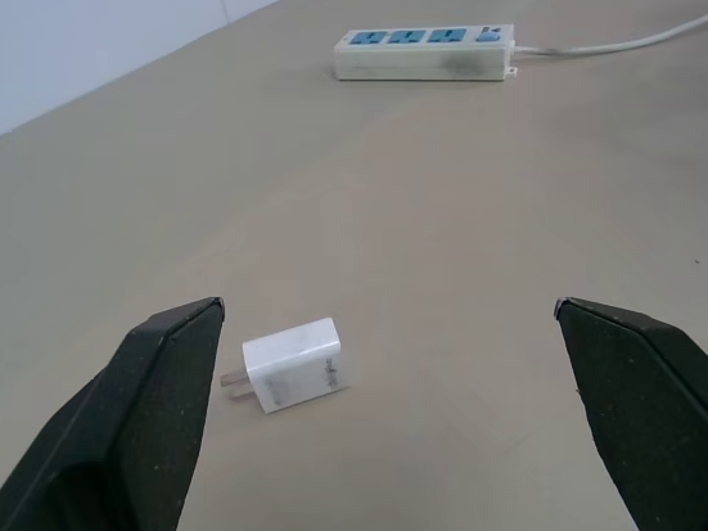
In this image, which is closer: the spot at pixel (517, 79) or the spot at pixel (436, 368)? Format: JSON -> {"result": "spot at pixel (436, 368)"}
How distant is the spot at pixel (300, 170) from the spot at pixel (436, 368)? Use centimeters. Format: JSON -> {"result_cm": 21.4}
Depth-wise, which is further back, the spot at pixel (300, 170) or the spot at pixel (707, 462)? Format: JSON -> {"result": "spot at pixel (300, 170)"}
Camera distance of the spot at pixel (657, 426)? Use centimeters. Format: JSON -> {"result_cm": 7.2}
Compute the depth of the spot at pixel (300, 373) in camera coordinates. Use centimeters. Format: JSON -> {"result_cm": 21.7}
distance from camera to the spot at pixel (361, 382)? Use centimeters. Format: JSON -> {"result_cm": 23.5}
Determine the distance from the spot at pixel (657, 426) to the spot at pixel (517, 79). Use centimeters. Format: JSON -> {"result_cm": 43.5}
